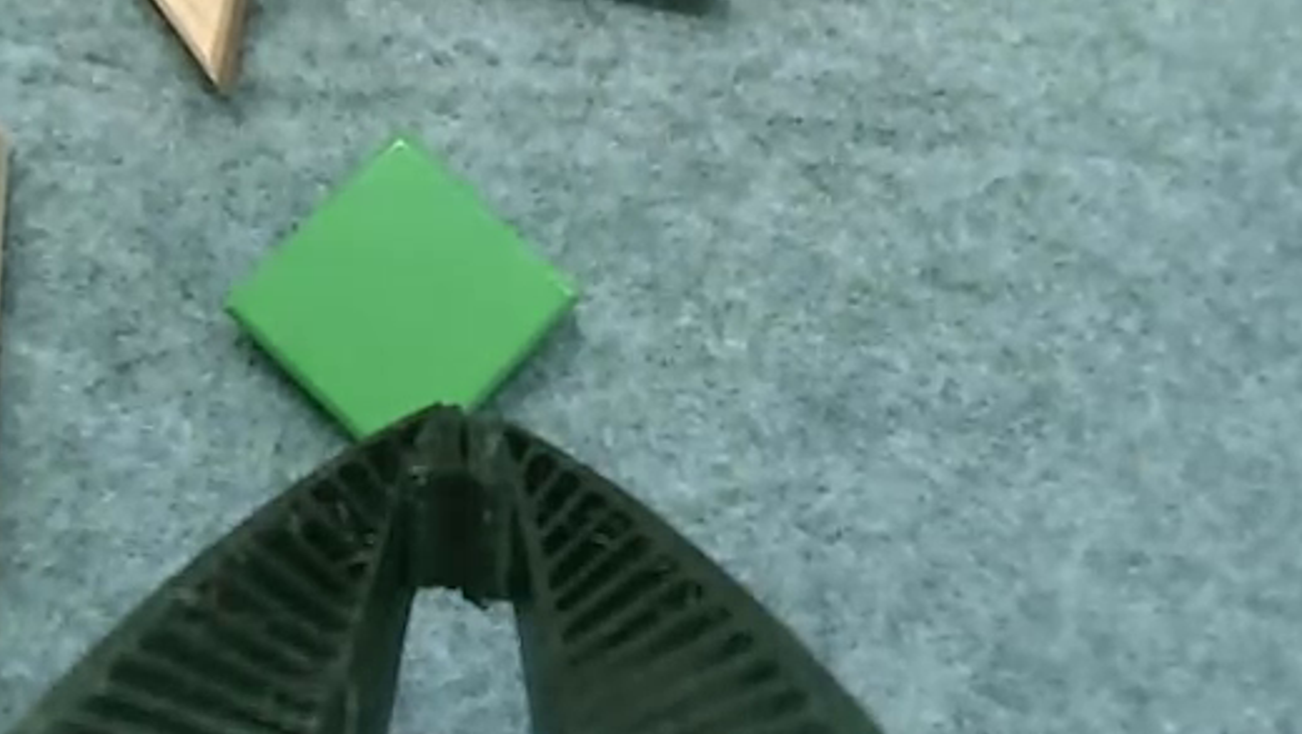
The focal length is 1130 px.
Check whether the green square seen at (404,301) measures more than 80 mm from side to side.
no
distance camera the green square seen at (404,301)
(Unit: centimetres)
15.6 cm
